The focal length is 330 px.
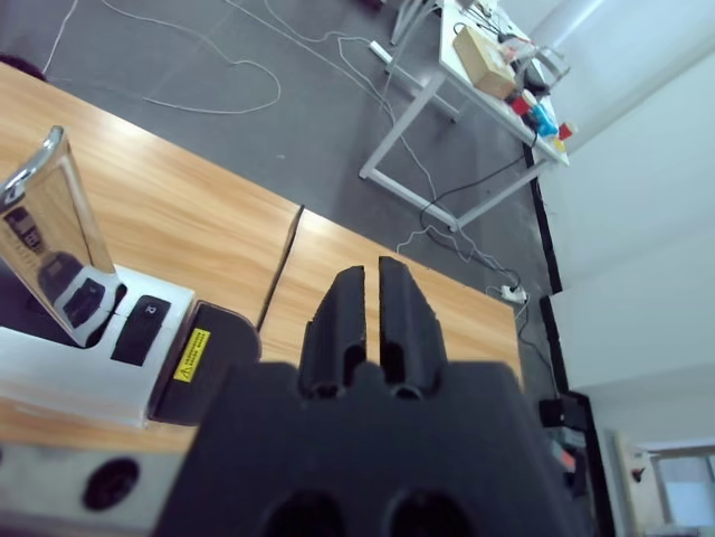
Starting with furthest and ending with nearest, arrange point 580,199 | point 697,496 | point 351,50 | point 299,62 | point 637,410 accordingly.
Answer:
point 580,199, point 351,50, point 299,62, point 637,410, point 697,496

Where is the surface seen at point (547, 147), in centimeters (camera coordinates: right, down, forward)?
(84.6, -63.9, 154.7)

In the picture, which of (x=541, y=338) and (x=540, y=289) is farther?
(x=540, y=289)

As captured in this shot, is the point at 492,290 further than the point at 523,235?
No

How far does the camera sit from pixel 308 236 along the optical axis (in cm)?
61.5

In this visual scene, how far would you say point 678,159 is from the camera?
2094 mm

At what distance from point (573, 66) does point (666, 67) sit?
3.353 ft

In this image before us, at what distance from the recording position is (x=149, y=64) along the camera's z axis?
1479mm

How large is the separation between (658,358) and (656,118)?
1.795 m

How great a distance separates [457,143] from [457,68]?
1.477m

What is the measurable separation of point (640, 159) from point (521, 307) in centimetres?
138.0

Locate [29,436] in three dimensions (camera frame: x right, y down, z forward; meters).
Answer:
(-0.346, 0.157, 0.326)

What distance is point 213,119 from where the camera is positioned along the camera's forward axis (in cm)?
154.6

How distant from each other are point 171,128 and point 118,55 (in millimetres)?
421

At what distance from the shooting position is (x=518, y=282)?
2.373 metres

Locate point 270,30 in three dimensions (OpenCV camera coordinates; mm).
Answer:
(-599, -1578, 2053)

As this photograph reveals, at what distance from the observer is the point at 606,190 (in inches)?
98.38

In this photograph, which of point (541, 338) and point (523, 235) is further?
point (523, 235)

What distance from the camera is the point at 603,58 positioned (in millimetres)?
2945

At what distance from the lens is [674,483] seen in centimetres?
160.3

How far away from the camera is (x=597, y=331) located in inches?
79.65

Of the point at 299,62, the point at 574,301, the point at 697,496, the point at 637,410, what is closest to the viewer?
the point at 697,496

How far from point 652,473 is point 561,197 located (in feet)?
6.875
